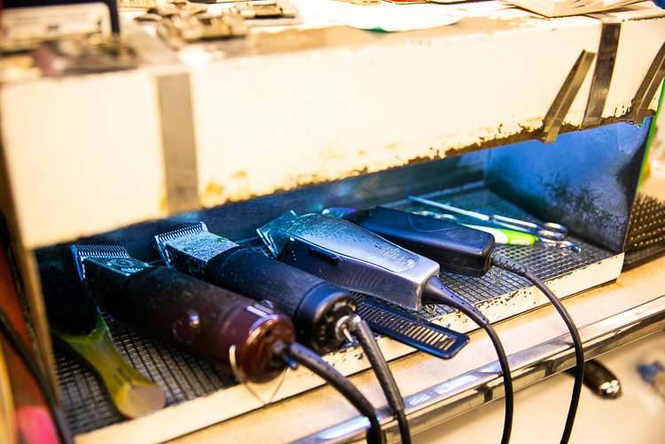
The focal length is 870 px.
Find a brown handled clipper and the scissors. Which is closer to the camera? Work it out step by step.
Brown handled clipper: at (187, 313), depth ~ 55.9 cm
Scissors: at (517, 225), depth ~ 79.5 cm
Comparison: 55.9 < 79.5
Answer: brown handled clipper
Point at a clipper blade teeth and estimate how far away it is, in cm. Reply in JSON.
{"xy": [96, 253], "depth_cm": 65.0}
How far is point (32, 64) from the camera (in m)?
0.488
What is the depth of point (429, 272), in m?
0.629
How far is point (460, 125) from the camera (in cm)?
60.1
